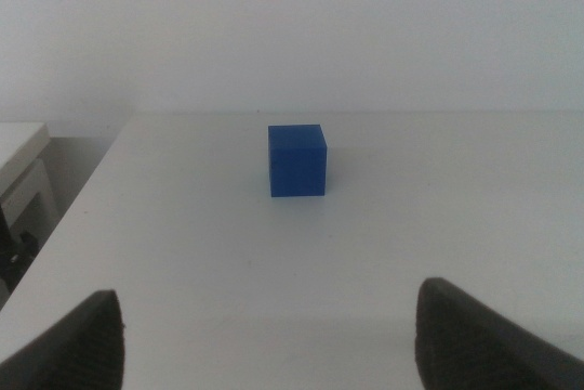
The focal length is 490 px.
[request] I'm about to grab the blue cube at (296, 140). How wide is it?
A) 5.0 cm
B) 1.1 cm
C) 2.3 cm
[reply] A
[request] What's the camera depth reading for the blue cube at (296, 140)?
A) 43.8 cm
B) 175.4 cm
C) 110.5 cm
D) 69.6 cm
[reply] A
